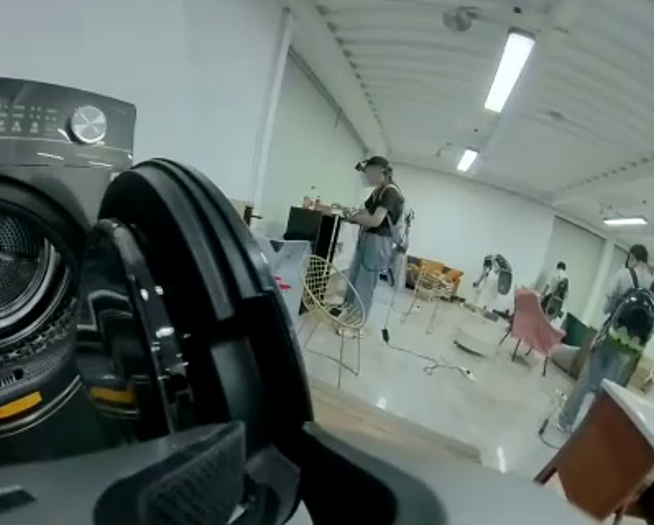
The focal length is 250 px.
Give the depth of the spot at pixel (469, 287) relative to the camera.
Around 16.7 feet
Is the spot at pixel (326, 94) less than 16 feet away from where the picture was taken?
Yep
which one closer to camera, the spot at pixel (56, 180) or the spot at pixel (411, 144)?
The spot at pixel (56, 180)
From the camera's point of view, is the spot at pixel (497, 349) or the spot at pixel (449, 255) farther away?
The spot at pixel (449, 255)
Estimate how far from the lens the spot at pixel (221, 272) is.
Around 0.4 feet
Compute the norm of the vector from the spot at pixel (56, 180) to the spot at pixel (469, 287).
Around 19.5 feet
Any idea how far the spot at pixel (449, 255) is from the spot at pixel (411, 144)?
Around 7.8 feet
